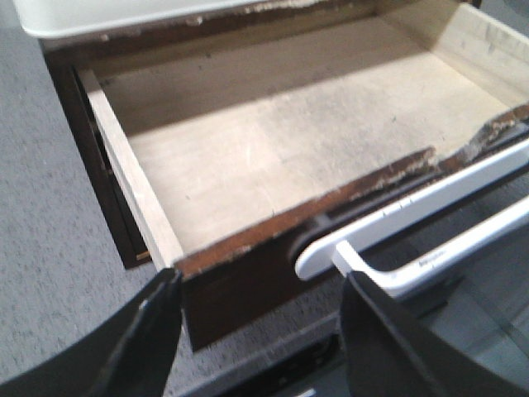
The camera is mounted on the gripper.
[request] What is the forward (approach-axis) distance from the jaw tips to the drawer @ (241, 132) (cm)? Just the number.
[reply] 20.0
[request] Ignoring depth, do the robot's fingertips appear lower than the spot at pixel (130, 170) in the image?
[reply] yes
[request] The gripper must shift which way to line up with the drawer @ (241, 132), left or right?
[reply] left
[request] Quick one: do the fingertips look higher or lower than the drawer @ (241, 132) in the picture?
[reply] lower
